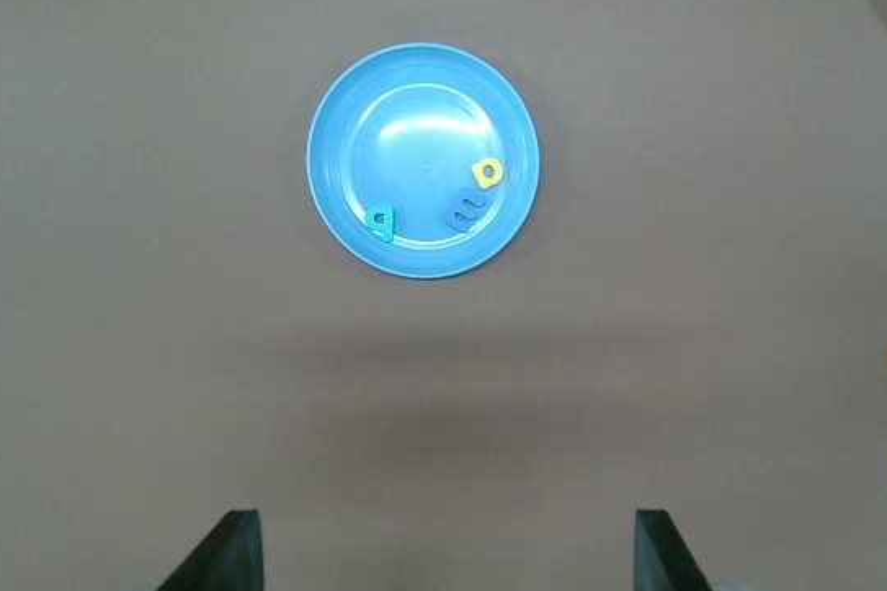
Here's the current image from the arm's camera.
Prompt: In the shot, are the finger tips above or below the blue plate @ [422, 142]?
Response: below

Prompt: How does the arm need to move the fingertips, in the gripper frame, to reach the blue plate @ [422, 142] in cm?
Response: left by 5.0, up by 15.1, forward by 40.2

